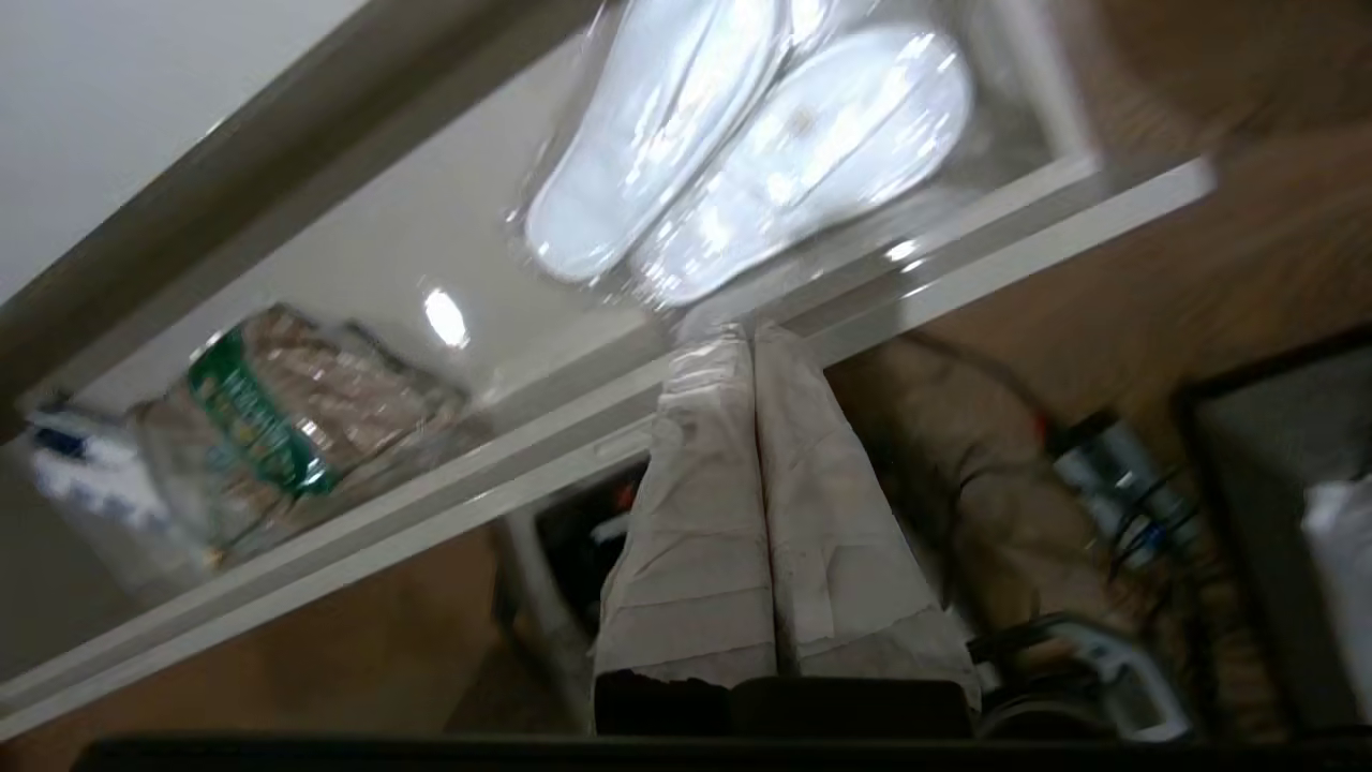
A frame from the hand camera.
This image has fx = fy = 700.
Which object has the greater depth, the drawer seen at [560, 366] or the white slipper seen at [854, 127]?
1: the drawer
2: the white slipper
1
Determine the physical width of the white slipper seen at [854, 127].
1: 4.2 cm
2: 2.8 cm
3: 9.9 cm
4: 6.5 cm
3
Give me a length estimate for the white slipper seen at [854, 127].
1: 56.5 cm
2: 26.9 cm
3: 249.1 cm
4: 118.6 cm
2
